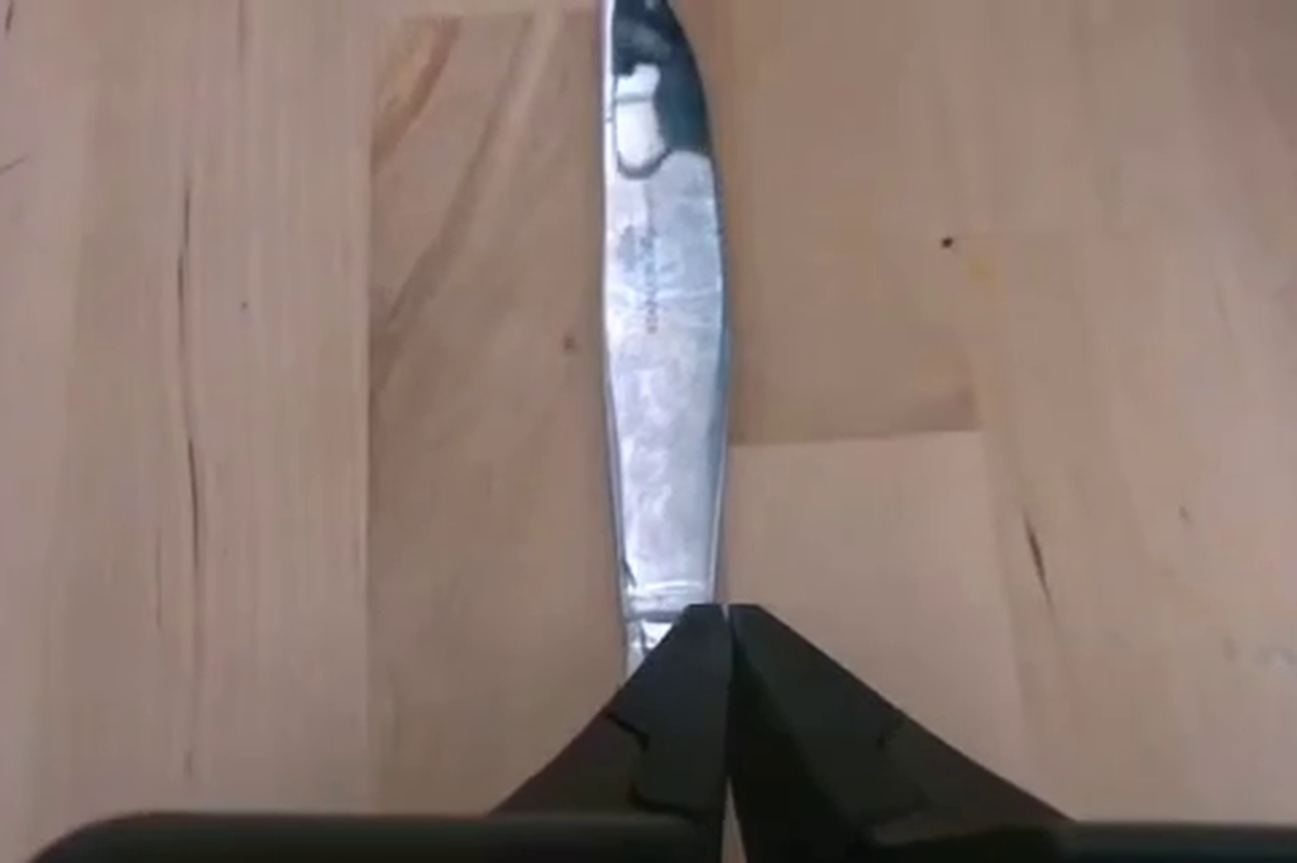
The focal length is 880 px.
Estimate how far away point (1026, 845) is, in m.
0.038
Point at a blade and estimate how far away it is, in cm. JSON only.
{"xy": [664, 298], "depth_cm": 13.2}
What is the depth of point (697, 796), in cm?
6.1
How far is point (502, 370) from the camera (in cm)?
13.5
